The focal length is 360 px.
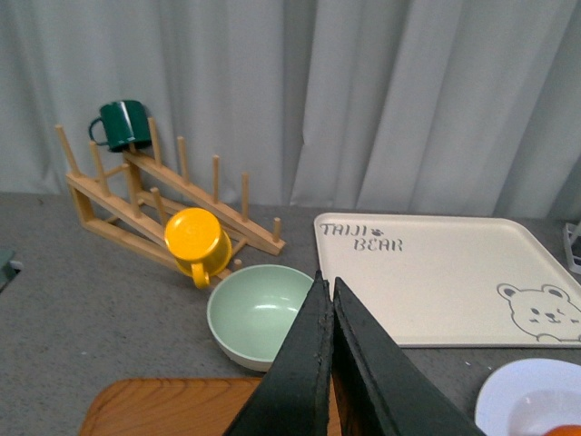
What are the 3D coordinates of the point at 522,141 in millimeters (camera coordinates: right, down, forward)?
(415, -147, 641)

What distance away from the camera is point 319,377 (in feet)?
0.213

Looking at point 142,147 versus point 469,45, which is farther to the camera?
point 142,147

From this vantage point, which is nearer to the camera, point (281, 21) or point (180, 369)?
point (180, 369)

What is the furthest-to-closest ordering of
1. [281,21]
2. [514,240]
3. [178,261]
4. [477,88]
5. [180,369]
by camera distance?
[514,240] → [477,88] → [281,21] → [178,261] → [180,369]

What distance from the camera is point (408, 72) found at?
0.540m

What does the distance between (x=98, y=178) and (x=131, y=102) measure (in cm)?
13.5

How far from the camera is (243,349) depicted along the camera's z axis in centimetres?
41.0

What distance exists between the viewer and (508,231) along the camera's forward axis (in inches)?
26.44

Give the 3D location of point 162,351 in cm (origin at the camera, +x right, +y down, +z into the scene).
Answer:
(-14.6, 14.6, 41.1)

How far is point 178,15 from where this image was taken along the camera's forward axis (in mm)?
524

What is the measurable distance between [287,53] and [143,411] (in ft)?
1.655

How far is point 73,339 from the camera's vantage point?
41.8 cm

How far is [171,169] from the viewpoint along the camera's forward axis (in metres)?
0.639

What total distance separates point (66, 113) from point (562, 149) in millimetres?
850

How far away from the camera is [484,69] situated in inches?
21.74

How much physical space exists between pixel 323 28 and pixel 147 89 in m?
0.290

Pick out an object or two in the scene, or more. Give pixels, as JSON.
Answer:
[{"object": "orange", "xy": [567, 431]}]
